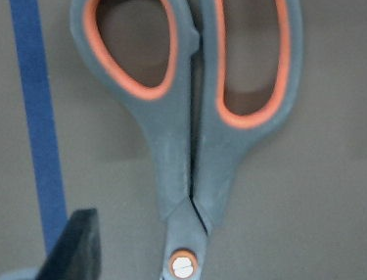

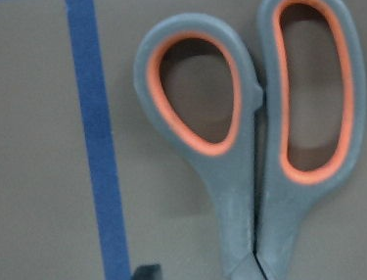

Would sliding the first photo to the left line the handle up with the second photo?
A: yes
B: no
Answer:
B: no
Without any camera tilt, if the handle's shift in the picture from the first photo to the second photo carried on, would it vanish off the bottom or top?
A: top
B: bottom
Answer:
B: bottom
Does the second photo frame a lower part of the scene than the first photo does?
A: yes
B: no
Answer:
B: no
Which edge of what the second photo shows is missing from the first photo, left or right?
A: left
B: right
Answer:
A: left
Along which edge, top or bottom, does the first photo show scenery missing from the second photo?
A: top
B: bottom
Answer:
B: bottom
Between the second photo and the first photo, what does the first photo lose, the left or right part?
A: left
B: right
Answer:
A: left
